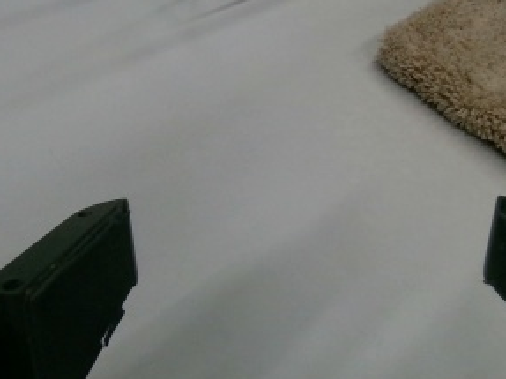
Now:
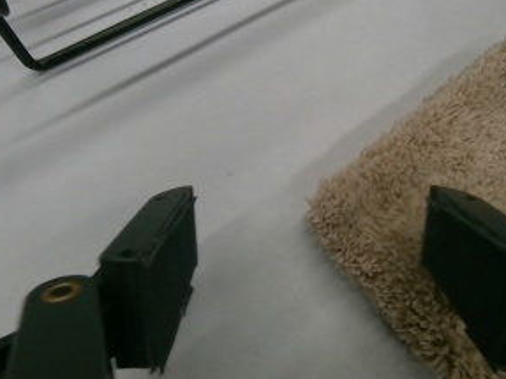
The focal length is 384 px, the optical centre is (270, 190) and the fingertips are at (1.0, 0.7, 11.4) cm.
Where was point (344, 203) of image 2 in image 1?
[402, 37]
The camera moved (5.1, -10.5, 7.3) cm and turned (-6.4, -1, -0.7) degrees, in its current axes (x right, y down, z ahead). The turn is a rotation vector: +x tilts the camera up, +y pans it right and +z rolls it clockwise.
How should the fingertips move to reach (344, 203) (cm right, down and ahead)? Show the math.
In image 1: (402, 37)
Lens distortion: small
Without the rotation = (402, 37) rotated by (6.4, 1, 0.7) degrees = (419, -15)
Parallax in y = -15 - 203 = -218 px
Pixels from centre = -15 - 190 = -205 px
Depth = (focal length · move down - pixels from centre · move ahead) / parallax = (384 · (-10.5) - (-205) · 7.3) / (-218) = (-4032 - (-1496.5)) / (-218) = -2535.5 / (-218) = 11.6 cm
Right of the camera = (x - centre x) · depth / focal length = (344 - 270) · 11.6 / 384 = 2.2 cm
Down from the camera = (y - centre y) · depth / focal length = (203 - 190) · 11.6 / 384 = 0.4 cm
Offset = (right, down, depth) - fingertips = (2.2, 0.4, 11.6) - (1.0, 0.7, 11.4) = (1.2, -0.3, 0.2) cm
Would closing now pinch that exact spot? yes
